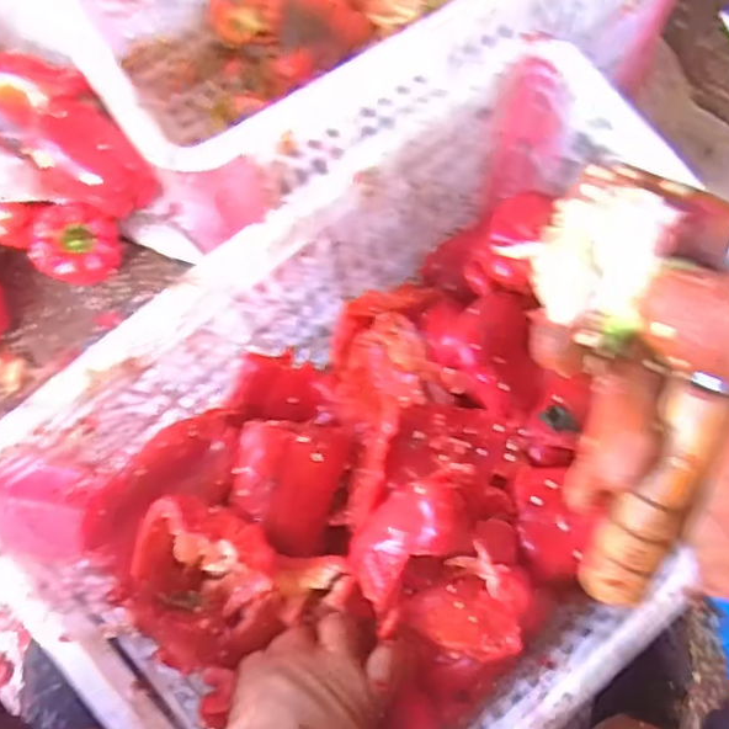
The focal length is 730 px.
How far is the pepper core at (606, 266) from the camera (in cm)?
22.1
